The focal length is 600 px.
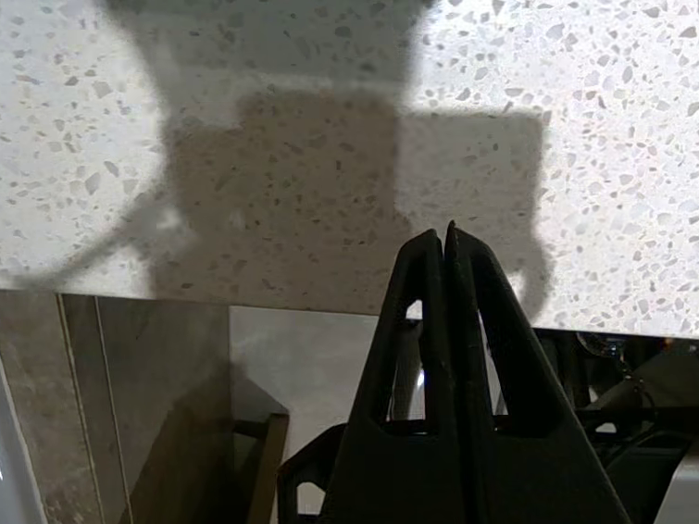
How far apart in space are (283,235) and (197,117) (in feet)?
0.152

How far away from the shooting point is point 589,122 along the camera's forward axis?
185 mm

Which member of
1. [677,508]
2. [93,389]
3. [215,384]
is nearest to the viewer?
[677,508]

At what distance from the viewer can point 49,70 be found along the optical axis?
0.186 m

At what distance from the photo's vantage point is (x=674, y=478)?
1.132 ft

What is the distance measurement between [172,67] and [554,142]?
118 mm

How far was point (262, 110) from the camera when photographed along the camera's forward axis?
7.42 inches

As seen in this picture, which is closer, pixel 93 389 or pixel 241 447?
pixel 93 389

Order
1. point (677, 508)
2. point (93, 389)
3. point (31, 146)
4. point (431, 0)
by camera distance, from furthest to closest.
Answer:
1. point (93, 389)
2. point (677, 508)
3. point (31, 146)
4. point (431, 0)

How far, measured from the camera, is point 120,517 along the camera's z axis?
2.400 feet

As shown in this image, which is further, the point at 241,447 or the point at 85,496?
the point at 241,447

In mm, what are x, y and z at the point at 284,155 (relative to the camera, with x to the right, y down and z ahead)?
(-20, -34, 195)

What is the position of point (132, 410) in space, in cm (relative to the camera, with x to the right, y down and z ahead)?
(-25.8, 17.9, 73.8)

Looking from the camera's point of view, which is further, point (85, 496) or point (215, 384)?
point (215, 384)

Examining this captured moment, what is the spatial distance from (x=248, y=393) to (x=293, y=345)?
7.12 inches

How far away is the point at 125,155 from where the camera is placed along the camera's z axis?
0.197m

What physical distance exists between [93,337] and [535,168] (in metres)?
0.532

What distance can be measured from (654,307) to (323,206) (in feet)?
0.413

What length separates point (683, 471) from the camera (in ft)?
1.129

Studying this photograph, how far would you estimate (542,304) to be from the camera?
21.5cm

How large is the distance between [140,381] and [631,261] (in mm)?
676

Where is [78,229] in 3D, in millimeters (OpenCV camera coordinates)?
(-91, -11, 210)

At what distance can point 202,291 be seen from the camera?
0.219 metres
